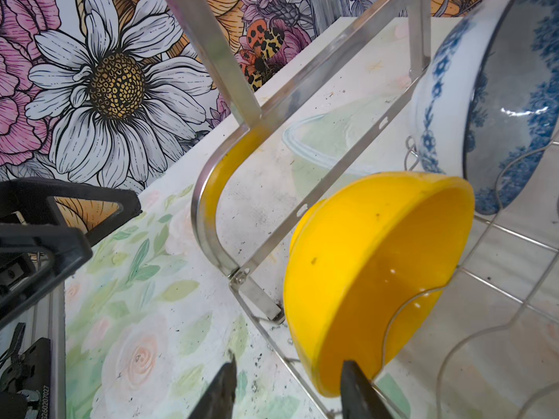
From the camera's viewpoint, is the spot at pixel (116, 278) closer in than the spot at pixel (547, 206)?

No

Locate a blue-and-white bowl with one point.

(505, 100)

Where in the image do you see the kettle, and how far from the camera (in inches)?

There isn't a kettle in this view.

Please compare the spot at pixel (385, 85) and the spot at pixel (544, 124) and say which is nearer to the camera.

The spot at pixel (544, 124) is closest.

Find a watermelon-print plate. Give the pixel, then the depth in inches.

No watermelon-print plate in view, so I can't say.

